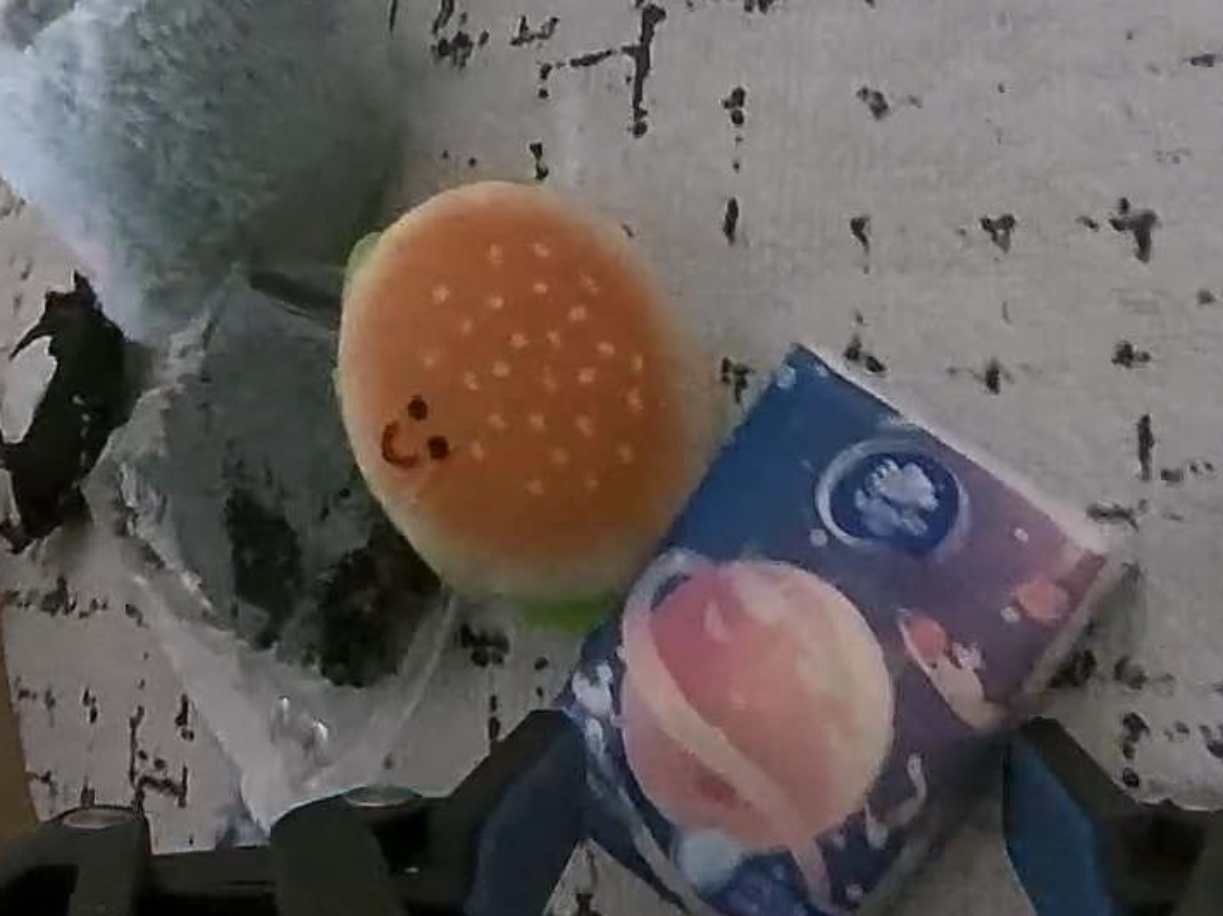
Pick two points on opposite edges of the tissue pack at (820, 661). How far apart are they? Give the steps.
True span ≈ 6.8 cm
Edge pixels: (663, 890), (967, 448)
Span in the image = √((967 − 663)² + (890 − 448)²) = 536 px
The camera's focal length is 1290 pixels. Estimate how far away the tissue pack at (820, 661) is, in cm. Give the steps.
Depth = focal length × true span ÷ span in the image = 1290 × 6.8 ÷ 536 = 16.4 cm
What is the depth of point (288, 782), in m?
0.210
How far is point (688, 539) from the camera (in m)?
0.164
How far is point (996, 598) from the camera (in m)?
0.149
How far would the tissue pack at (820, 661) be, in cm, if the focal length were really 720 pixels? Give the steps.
Depth = focal length × true span ÷ span in the image = 720 × 6.8 ÷ 536 = 9.1 cm
